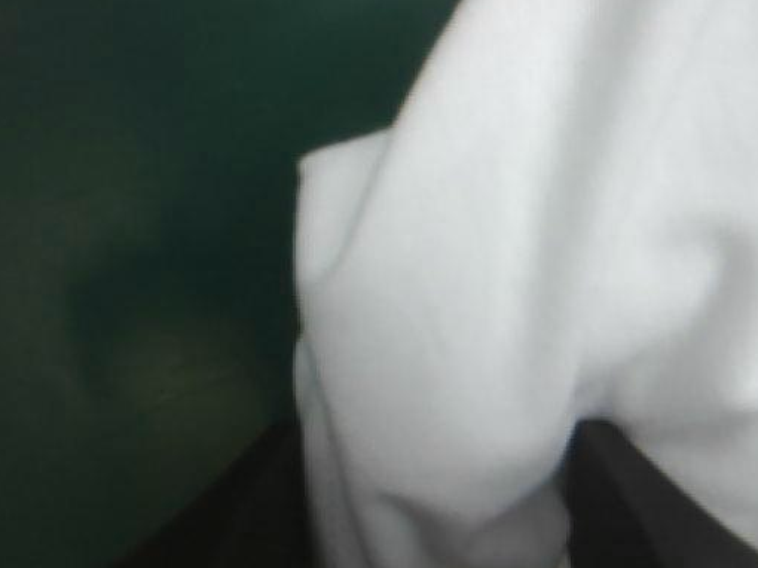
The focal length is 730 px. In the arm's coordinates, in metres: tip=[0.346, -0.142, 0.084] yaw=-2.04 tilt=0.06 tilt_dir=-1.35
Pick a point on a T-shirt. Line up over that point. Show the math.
T-shirt: at (639, 185)
Going straight down, the gripper lands at: (449, 474)
Gap right in the picture ~ 0.029 m
Gap up in the picture ~ 0.047 m
Picture right, in the arm's axes = (cos(yaw), sin(yaw)) = (cos(-2.04), sin(-2.04)) = (-0.452, -0.892)
Picture up, in the arm's axes = (-sin(yaw), cos(yaw)) = (0.892, -0.452)
Move = gap right * picture right + gap up * picture up = 0.029 * (-0.452, -0.892) + 0.047 * (0.892, -0.452) = (0.029, -0.047) m
Goal = tip + move = (0.346, -0.142) + (0.029, -0.047) = (0.375, -0.189) m
Distance to move = sqrt(0.029**2 + (-0.047)**2) = 0.055 m
Lined up already (within 0.02 m)? 0.055 >= 0.02, so no
